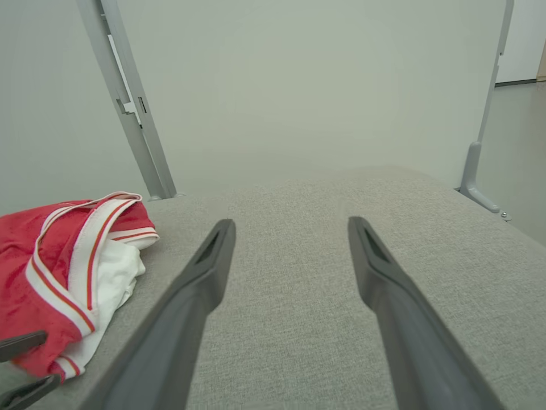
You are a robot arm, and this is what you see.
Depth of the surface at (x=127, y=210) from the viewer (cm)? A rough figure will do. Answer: Approximately 32 cm
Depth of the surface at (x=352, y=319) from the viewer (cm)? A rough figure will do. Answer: Approximately 23 cm
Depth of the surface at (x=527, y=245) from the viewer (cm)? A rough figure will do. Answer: Approximately 29 cm
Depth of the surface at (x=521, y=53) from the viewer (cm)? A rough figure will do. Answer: Approximately 263 cm
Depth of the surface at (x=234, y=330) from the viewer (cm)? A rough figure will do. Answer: Approximately 24 cm
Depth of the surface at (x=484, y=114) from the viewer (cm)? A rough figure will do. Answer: Approximately 83 cm
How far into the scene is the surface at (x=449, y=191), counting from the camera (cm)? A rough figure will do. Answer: Approximately 42 cm
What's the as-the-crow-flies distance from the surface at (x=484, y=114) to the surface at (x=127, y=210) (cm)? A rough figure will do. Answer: Approximately 101 cm
